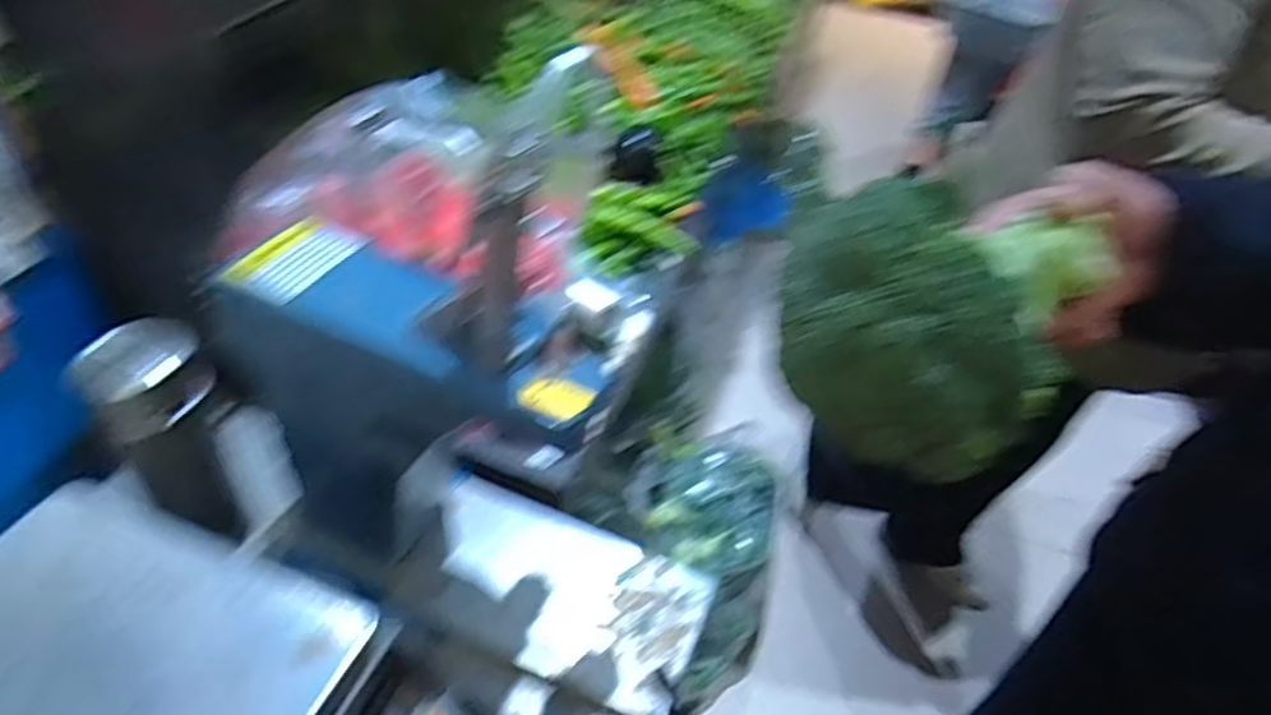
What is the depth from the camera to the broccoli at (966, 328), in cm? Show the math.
Edges: (781, 275), (1115, 272)
Actual span across the view ≈ 16.1 cm
Apparent span = √((1115 - 781)² + (275 - 272)²) = 334 px
Focal length ≈ 770 px
Depth = focal length × actual span / apparent span = 770 × 16.1 / 334 = 37.1 cm
